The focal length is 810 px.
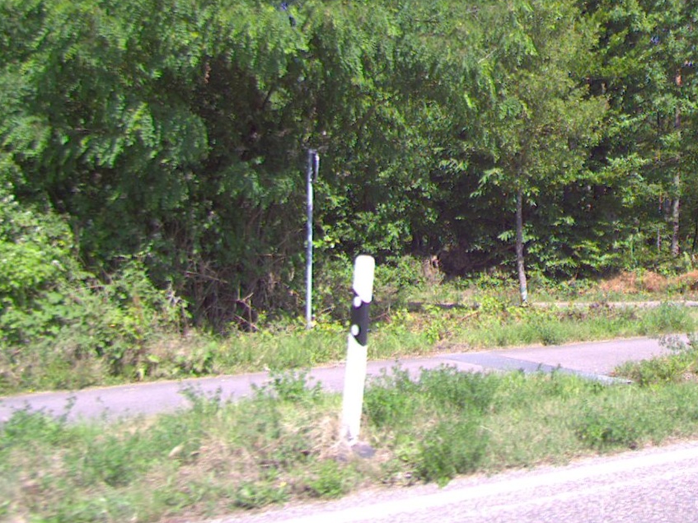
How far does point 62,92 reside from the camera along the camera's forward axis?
35.7 feet

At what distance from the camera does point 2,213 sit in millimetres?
9431

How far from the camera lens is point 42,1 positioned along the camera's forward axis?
9.93 meters

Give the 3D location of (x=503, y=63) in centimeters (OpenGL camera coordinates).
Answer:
(256, 315, -1301)

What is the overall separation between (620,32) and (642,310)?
979cm

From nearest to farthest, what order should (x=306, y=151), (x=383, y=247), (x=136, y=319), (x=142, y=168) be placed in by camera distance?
(x=136, y=319) → (x=142, y=168) → (x=306, y=151) → (x=383, y=247)

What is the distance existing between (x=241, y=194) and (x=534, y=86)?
475 centimetres

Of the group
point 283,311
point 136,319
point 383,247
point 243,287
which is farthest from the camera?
point 383,247

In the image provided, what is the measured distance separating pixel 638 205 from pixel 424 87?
10772mm

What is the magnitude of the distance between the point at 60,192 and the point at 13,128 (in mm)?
1076

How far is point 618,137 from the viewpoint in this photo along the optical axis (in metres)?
21.0

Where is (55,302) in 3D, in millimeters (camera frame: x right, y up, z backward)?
(-2968, -392, -9103)

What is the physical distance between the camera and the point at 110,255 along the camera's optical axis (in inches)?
418

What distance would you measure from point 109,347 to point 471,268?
12.7m

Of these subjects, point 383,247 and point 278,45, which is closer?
point 278,45

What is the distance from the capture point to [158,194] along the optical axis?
395 inches

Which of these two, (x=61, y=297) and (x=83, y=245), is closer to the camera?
(x=61, y=297)

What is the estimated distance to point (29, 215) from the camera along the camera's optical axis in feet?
32.7

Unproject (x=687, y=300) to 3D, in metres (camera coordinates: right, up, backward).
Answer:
(6.37, -0.73, -14.55)

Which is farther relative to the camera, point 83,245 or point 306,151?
point 306,151

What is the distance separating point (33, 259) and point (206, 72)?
3.91 metres

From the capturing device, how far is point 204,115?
10926 mm

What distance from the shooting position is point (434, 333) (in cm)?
1115
